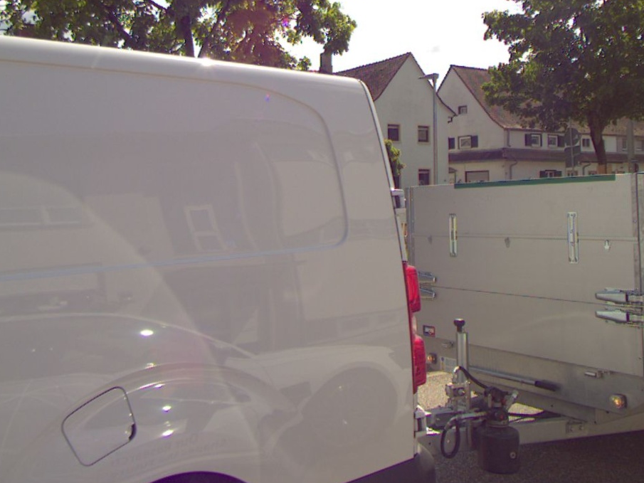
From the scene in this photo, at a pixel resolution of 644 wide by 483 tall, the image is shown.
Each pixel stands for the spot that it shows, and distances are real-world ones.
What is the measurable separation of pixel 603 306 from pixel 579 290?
21 cm

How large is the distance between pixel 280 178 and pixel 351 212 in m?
0.26

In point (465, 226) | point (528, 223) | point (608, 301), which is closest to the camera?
point (465, 226)

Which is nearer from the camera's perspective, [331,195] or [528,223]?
[331,195]

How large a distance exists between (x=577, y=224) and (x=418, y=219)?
2055 millimetres

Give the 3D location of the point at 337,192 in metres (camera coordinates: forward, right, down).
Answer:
(2.23, 0.05, -0.15)

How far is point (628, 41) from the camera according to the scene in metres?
24.0

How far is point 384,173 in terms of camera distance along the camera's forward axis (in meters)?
2.38

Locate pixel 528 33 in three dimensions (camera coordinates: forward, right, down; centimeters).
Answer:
(2284, 658, -644)

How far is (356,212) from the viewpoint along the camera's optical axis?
2.26 m

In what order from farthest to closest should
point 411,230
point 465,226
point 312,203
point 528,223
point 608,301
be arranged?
point 528,223
point 608,301
point 465,226
point 411,230
point 312,203

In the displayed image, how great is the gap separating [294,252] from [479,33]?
2369 cm

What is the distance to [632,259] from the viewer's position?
3.95 metres

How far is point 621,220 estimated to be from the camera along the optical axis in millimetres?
3997

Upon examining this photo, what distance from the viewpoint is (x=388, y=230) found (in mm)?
2338

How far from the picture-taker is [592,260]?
4.14 m

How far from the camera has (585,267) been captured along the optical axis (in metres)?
4.19

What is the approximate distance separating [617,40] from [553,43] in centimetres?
195

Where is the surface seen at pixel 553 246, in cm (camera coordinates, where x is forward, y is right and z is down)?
(433, 135, 2)

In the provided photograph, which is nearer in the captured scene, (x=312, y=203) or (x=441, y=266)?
(x=312, y=203)

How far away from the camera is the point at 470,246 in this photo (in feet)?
8.42

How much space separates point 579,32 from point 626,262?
23300 mm
